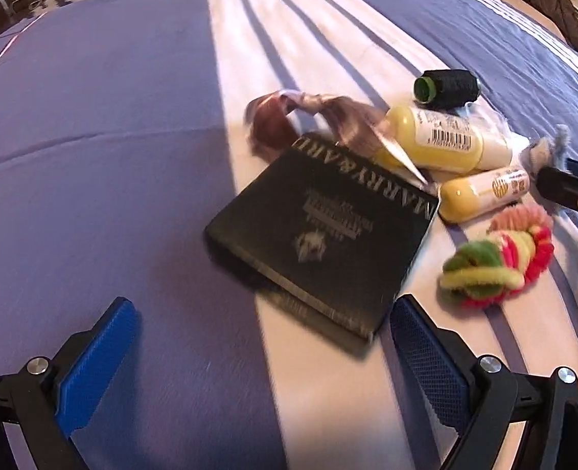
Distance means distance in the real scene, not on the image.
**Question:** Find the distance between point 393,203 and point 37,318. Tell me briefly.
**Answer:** distance from point 393,203 to point 37,318 is roughly 162 millimeters

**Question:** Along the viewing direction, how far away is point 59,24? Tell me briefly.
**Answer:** The depth of point 59,24 is 330 millimeters.

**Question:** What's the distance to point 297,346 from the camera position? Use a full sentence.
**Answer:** From the viewpoint of this photo, point 297,346 is 109 millimeters away.

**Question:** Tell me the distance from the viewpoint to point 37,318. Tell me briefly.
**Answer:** In camera coordinates, point 37,318 has a depth of 104 millimeters.

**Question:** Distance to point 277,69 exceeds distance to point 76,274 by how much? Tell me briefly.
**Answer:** Depth-wise, point 277,69 exceeds point 76,274 by 96 millimeters.

